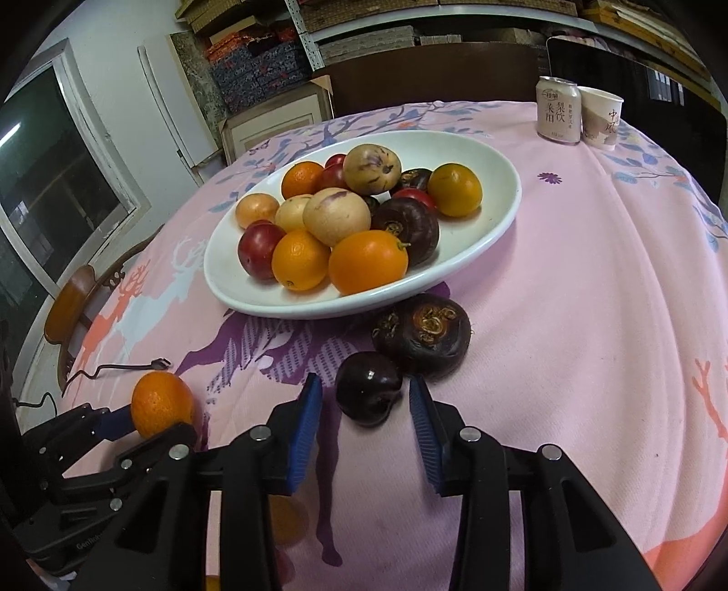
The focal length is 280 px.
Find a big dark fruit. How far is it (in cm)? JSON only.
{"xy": [423, 336], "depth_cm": 12.0}
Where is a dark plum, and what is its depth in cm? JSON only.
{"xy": [369, 387], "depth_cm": 11.2}
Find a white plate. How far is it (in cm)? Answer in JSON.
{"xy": [496, 182], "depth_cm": 17.4}
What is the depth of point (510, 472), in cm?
6.2
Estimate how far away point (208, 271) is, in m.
0.18
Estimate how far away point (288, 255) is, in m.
0.15
